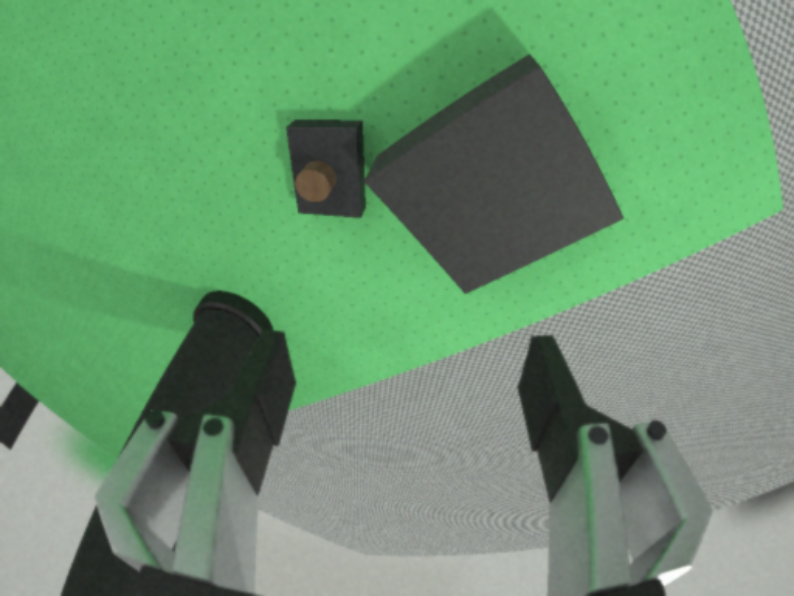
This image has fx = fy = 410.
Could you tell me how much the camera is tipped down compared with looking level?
46°

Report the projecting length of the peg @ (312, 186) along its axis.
1.4 cm

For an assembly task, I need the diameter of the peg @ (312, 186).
2.4 cm

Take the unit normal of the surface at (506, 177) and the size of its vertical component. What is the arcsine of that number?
90°

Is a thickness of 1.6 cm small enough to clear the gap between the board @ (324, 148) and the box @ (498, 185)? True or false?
False

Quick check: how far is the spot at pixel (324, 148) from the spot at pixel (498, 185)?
11.2 cm

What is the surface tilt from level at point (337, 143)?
0°

